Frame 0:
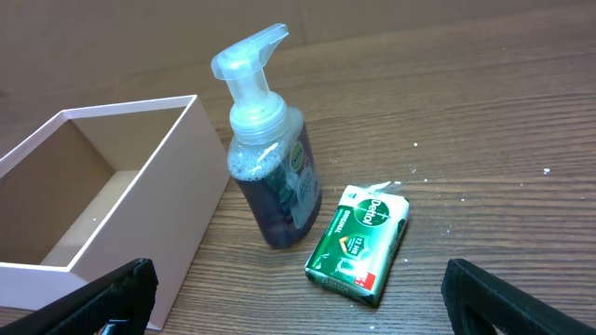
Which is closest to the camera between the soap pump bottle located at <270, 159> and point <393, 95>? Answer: soap pump bottle located at <270, 159>
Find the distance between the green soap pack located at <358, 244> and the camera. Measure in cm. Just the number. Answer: 23
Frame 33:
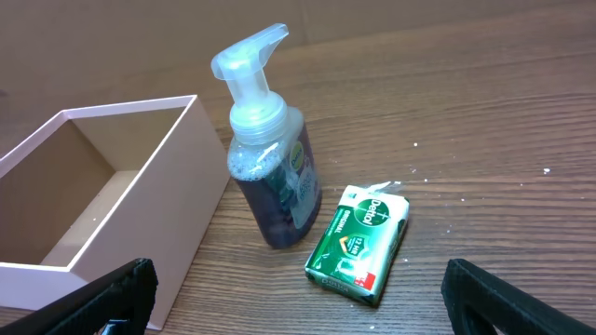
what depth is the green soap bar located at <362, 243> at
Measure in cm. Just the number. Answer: 23
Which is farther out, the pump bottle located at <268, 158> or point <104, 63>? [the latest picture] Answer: point <104, 63>
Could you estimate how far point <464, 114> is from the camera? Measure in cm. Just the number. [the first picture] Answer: 34
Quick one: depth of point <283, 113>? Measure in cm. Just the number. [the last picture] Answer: 21
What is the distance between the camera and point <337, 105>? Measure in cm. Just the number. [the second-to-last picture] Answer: 42
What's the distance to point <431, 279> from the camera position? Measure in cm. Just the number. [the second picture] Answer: 22
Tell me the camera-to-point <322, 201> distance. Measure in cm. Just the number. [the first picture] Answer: 30
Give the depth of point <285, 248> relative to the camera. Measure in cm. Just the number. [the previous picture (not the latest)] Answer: 27
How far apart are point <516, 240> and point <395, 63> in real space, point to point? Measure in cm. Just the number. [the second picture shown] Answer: 32
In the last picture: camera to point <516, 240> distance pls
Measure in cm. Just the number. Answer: 23
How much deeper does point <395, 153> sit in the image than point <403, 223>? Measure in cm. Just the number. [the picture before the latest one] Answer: 8
